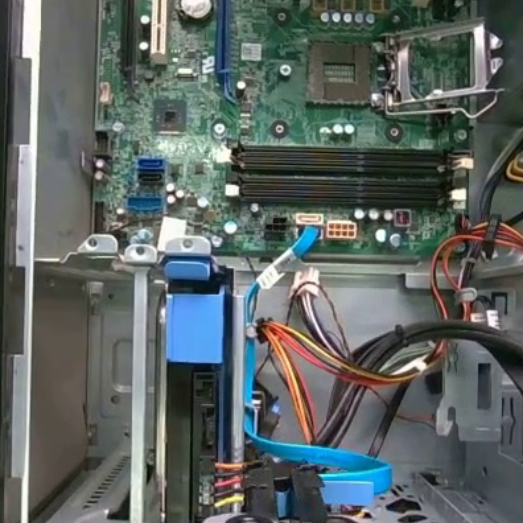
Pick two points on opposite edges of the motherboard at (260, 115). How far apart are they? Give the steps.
Physical size ~ 24.1 cm
Edges: (97, 114), (467, 118)
Apparent size = sqrt((467 - 97)**2 + (118 - 114)**2) = 370 px
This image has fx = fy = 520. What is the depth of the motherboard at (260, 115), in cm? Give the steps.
Depth = focal length * physical size / apparent size = 520 * 24.1 / 370 = 33.9 cm
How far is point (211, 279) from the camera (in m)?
0.201
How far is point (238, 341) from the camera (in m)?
0.208
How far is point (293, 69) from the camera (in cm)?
34.0
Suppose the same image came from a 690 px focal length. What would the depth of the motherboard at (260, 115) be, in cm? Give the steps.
Depth = focal length * physical size / apparent size = 690 * 24.1 / 370 = 44.9 cm
